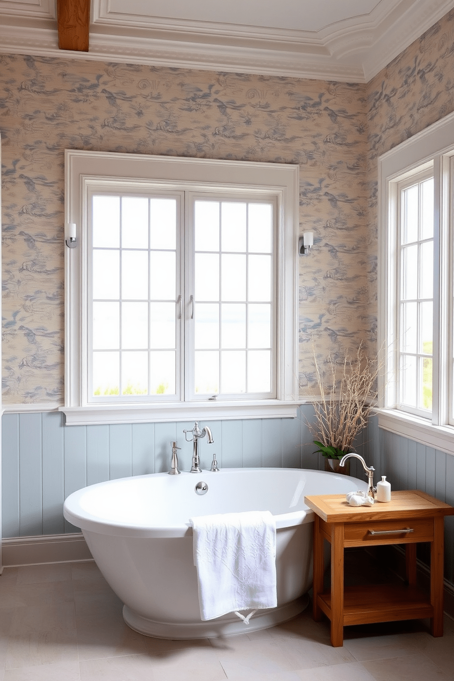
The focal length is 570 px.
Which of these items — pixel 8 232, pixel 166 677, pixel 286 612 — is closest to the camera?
pixel 166 677

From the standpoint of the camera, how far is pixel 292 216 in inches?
139

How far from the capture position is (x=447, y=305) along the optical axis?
2.78 metres

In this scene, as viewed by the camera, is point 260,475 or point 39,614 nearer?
point 39,614

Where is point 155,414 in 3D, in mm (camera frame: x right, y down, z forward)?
(-423, 443, 3363)

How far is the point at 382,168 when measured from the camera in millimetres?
3381

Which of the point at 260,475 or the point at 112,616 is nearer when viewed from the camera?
the point at 112,616

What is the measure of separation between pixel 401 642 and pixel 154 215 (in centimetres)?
259

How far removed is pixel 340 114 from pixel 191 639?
3.09m

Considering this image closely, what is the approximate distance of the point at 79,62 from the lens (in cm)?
323

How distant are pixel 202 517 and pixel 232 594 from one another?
0.34 meters

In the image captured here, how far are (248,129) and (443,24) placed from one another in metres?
1.19

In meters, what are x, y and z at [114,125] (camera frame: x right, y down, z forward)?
(-0.66, -1.25, 3.29)

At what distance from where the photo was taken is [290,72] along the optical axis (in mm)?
3475

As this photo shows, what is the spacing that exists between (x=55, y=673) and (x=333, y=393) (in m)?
2.16

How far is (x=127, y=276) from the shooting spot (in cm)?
341

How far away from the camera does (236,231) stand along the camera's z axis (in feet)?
11.6

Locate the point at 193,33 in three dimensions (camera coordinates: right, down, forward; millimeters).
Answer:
(-188, -1737, 3195)

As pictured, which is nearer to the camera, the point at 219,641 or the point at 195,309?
the point at 219,641

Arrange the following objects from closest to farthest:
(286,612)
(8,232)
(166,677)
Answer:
1. (166,677)
2. (286,612)
3. (8,232)

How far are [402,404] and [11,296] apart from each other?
7.65 feet

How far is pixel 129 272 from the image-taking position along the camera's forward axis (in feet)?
11.2

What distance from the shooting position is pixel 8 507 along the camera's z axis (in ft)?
10.5
